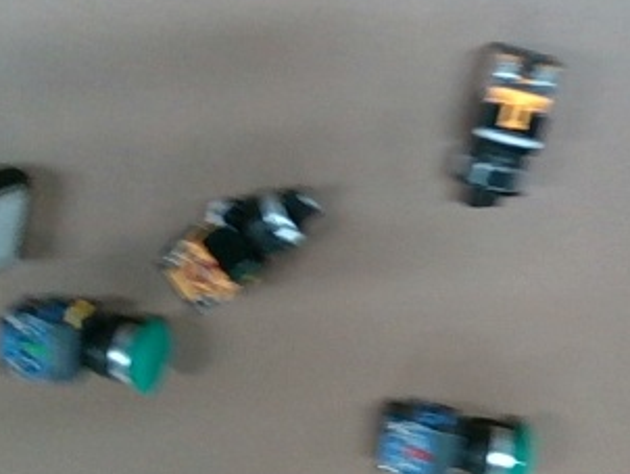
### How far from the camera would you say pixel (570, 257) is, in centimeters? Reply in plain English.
Pixel (570, 257) has a depth from the camera of 40.5 cm.

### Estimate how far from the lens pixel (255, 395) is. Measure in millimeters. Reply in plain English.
In camera coordinates, pixel (255, 395) has a depth of 451 mm.

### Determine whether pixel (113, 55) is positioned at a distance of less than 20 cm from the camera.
No.

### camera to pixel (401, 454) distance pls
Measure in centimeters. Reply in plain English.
Seen from the camera, pixel (401, 454) lies at a depth of 42.1 cm.

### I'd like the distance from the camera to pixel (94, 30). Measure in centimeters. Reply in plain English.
The z-distance from the camera to pixel (94, 30) is 39.8 cm.

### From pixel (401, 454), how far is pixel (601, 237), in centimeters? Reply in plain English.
The segment joining pixel (401, 454) and pixel (601, 237) has a length of 15.3 cm.

